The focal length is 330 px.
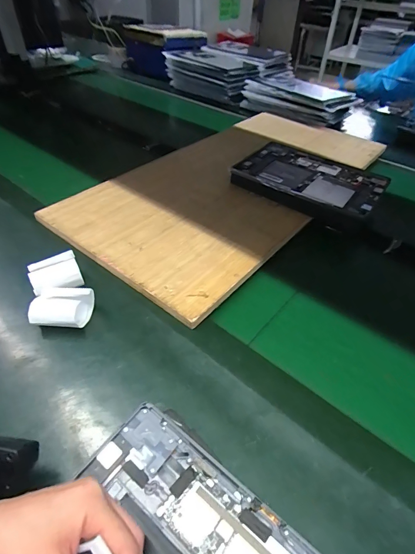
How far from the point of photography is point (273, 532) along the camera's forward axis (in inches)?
9.86

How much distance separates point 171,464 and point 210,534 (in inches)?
2.26

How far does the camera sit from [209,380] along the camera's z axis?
35.3cm

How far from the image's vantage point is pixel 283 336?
41.7cm

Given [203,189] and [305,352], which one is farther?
[203,189]

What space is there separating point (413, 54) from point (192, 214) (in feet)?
3.312

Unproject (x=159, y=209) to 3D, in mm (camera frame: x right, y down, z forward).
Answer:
(-82, -115, 561)

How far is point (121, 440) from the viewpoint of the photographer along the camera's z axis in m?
0.293

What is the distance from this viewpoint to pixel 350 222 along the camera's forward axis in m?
0.546

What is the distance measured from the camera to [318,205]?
561 mm

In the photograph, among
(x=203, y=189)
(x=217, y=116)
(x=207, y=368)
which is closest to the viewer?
(x=207, y=368)

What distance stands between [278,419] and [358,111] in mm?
1286

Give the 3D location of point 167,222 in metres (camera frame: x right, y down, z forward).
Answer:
(-0.065, -0.087, 0.530)

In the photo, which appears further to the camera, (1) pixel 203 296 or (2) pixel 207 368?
(1) pixel 203 296

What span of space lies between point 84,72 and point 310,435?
4.725 ft

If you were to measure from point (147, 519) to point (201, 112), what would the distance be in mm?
1086

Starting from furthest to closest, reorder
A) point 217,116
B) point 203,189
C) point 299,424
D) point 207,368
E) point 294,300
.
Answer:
point 217,116 > point 203,189 > point 294,300 > point 207,368 > point 299,424

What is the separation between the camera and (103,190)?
59.7 centimetres

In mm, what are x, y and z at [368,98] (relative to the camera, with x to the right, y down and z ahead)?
(600, -663, 1226)

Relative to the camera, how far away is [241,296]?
0.449 metres

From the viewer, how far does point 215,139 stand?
77.2 cm

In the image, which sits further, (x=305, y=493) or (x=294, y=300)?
(x=294, y=300)

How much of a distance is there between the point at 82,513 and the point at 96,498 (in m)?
0.010
